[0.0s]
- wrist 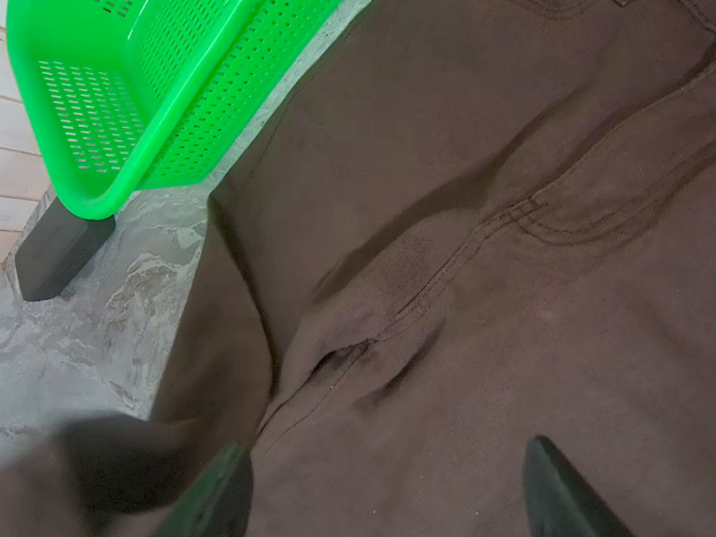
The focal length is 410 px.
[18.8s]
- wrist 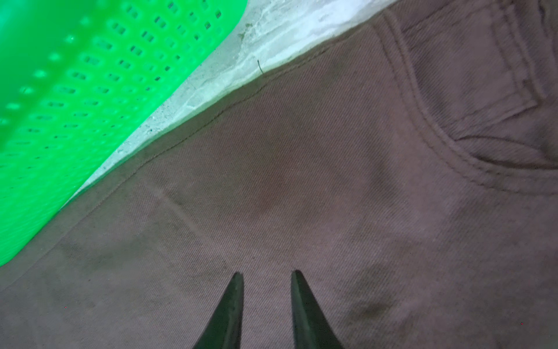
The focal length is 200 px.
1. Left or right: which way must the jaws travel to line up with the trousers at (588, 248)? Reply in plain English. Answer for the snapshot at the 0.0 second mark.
Compared with the jaws, the trousers at (588, 248) is off to the right.
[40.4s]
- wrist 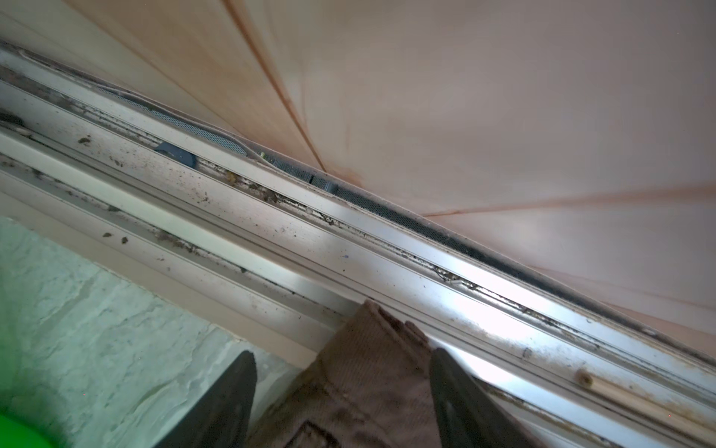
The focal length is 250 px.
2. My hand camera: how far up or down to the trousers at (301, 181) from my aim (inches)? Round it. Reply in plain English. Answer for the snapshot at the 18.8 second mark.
In the end effector frame, the vertical misalignment between the approach axis and the trousers at (301, 181) is 1 inch up.
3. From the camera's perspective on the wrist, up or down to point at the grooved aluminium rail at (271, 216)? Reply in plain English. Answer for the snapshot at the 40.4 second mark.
As shown by the wrist cam, the gripper reaches the grooved aluminium rail at (271, 216) in aim by moving up.
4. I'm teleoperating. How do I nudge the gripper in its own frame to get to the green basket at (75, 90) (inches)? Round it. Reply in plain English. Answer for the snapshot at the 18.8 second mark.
Relative to the jaws and in their own frame, the green basket at (75, 90) is 3 inches left, 3 inches up and 1 inch forward.
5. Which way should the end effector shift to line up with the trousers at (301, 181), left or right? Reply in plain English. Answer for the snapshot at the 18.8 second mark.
For alignment with the trousers at (301, 181), the direction of travel is right.
